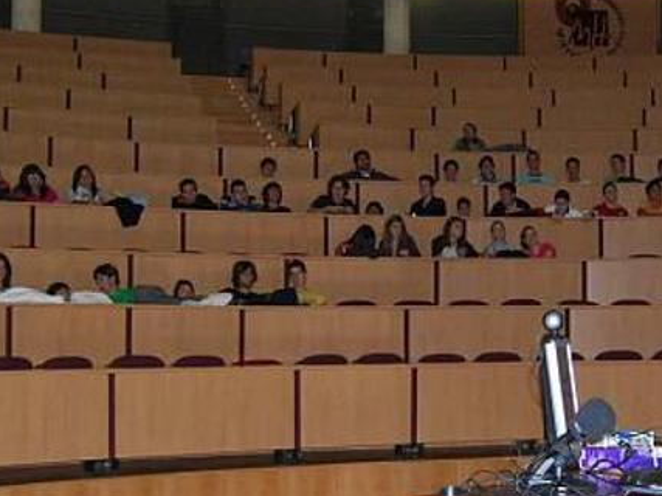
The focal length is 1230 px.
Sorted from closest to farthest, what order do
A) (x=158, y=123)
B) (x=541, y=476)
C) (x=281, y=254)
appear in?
(x=541, y=476), (x=281, y=254), (x=158, y=123)

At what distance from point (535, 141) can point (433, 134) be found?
0.92 metres

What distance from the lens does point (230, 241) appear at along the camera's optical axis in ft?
27.9

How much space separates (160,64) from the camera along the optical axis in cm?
1246

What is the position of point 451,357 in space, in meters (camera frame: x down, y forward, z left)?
(0.62, 6.98, -0.69)

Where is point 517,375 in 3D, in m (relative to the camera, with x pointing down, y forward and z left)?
(0.70, 6.70, -1.02)

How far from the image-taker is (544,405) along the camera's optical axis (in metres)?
2.74

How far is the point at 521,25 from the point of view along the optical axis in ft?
53.6

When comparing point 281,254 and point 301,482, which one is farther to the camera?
point 281,254

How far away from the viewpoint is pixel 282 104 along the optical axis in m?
12.0

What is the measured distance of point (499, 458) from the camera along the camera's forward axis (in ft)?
21.8

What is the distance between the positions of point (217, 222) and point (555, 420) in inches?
233

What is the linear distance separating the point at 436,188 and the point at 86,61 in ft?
14.0

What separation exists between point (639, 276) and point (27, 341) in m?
3.97

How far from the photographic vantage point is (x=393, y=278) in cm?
806

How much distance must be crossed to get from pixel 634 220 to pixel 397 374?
9.47ft

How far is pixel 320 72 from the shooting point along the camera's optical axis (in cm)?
1241

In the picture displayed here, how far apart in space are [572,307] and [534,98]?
480cm

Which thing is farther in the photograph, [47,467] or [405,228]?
[405,228]

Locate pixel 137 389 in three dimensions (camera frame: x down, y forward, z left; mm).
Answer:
(695, 6046, 947)

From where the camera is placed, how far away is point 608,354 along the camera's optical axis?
275 inches

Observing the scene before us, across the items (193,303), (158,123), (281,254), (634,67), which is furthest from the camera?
(634,67)

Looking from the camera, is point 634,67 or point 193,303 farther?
point 634,67
